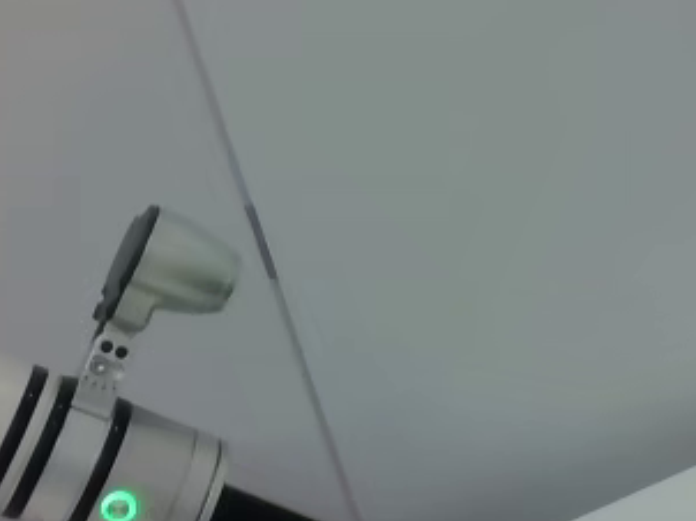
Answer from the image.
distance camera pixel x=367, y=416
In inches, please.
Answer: The z-distance from the camera to pixel x=367, y=416 is 32.1 in.
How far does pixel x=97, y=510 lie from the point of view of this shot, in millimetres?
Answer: The estimated depth of pixel x=97, y=510 from the camera is 488 mm.
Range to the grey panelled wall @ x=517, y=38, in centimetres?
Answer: The z-distance from the camera to the grey panelled wall @ x=517, y=38 is 79.7 cm.
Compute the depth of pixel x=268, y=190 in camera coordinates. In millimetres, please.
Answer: Pixel x=268, y=190 lies at roughly 781 mm from the camera.
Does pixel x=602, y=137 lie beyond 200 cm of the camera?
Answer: No.
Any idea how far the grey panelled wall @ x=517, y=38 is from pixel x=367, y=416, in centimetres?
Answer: In the real scene, the grey panelled wall @ x=517, y=38 and pixel x=367, y=416 are separated by 23.6 cm, point to point.
